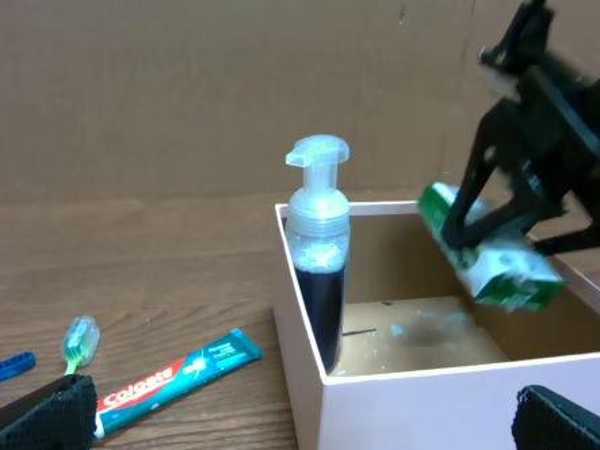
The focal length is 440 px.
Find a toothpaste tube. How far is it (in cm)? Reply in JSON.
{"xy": [213, 361], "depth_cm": 32.0}
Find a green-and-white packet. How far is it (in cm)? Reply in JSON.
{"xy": [508, 275], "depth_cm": 23.9}
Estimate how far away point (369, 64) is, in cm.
56.8
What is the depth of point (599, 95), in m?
0.206
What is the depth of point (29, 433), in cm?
7.3
